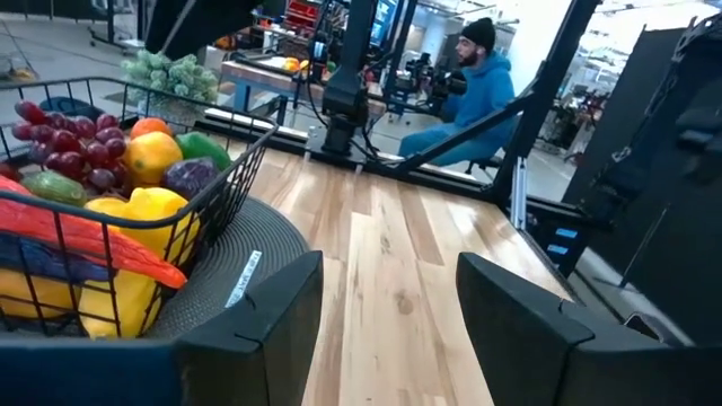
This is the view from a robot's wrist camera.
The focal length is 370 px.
### Sideways adjustment for the eggplant at pixel x=26, y=254? Measure in centimeters.
20.5 cm left.

### Should the hand be moved left or right to match up with the basket at pixel x=51, y=294?
Left.

### Along the tool's pointing axis, how far past the tip is the basket at pixel x=51, y=294? Measure in centimeters.
Around 10.0 cm.

### How far does the TCP still need to travel forward to reach the level of the eggplant at pixel x=26, y=254? Measure in centimeters.
Around 9.0 cm.

### in gripper frame, up/down to the basket at pixel x=51, y=294? Measure in centimeters.
7.6 cm down.

